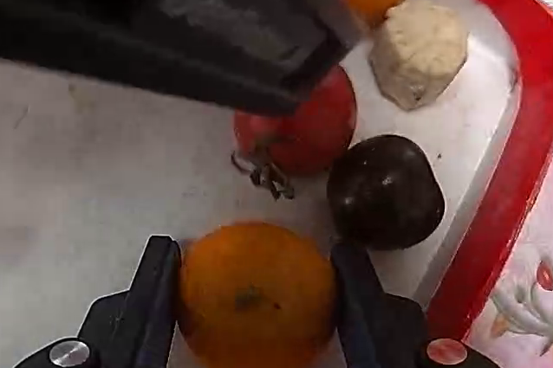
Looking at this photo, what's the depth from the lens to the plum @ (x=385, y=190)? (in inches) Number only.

5

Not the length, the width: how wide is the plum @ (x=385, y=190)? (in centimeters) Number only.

3

